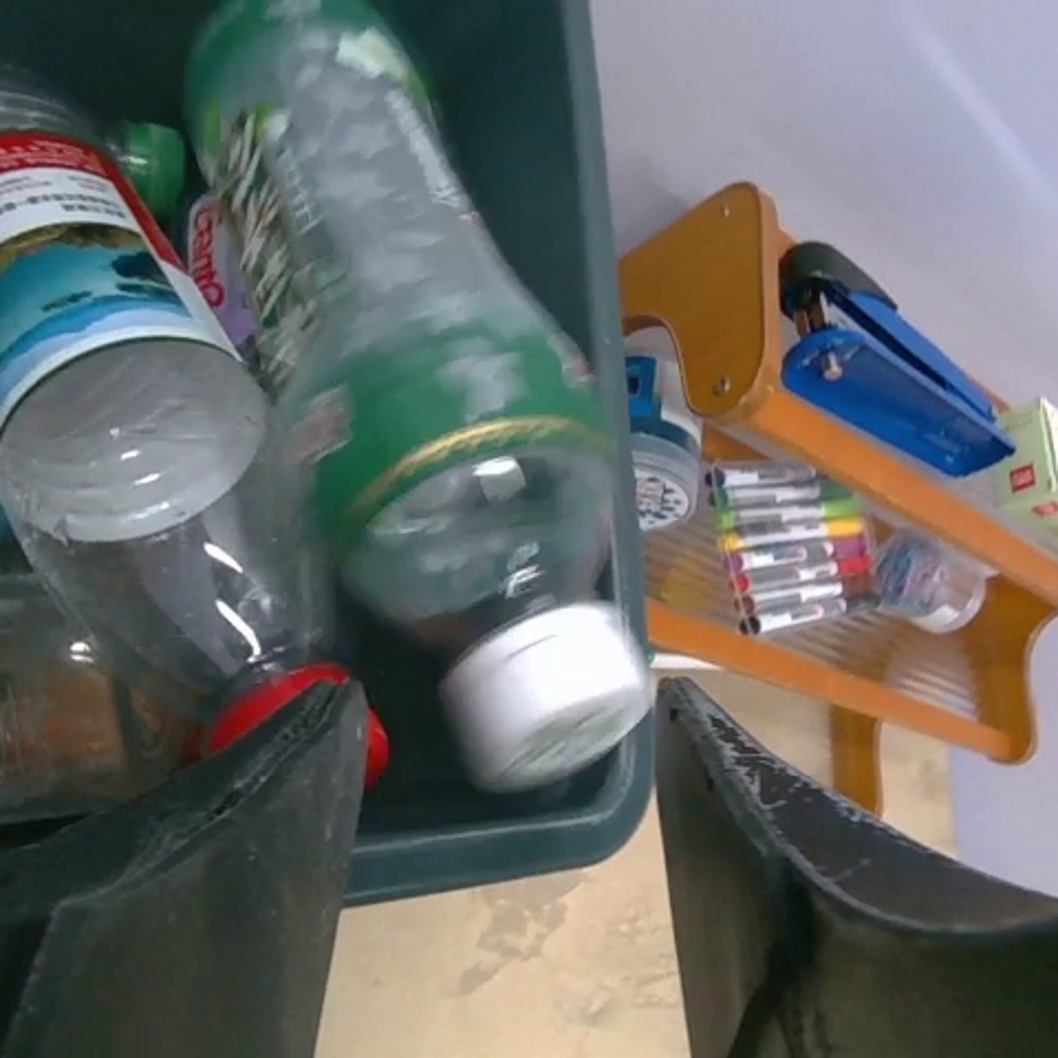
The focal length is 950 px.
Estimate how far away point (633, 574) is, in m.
0.22
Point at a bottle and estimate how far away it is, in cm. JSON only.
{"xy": [428, 380], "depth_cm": 17.2}
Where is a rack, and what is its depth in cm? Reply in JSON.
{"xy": [895, 673], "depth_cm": 66.3}
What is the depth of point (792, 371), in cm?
37.5
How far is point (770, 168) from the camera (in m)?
0.41
